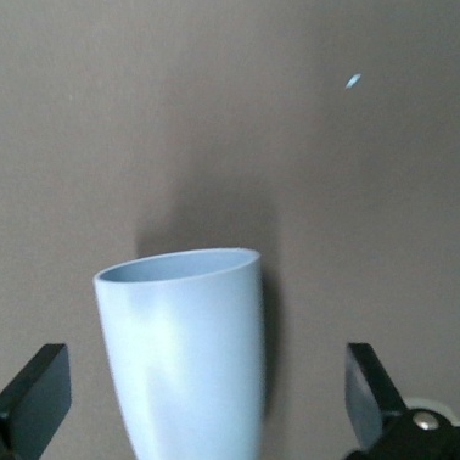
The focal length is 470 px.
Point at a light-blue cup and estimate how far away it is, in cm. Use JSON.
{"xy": [181, 319], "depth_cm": 19.5}
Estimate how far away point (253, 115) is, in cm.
27.1
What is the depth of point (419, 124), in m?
0.27
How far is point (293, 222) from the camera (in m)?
0.27
